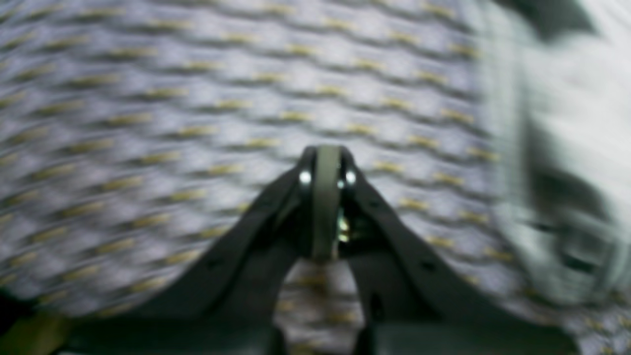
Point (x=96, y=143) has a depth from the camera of 156 mm.
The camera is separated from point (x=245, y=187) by 161 mm.
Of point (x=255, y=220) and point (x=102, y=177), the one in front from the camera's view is point (x=255, y=220).
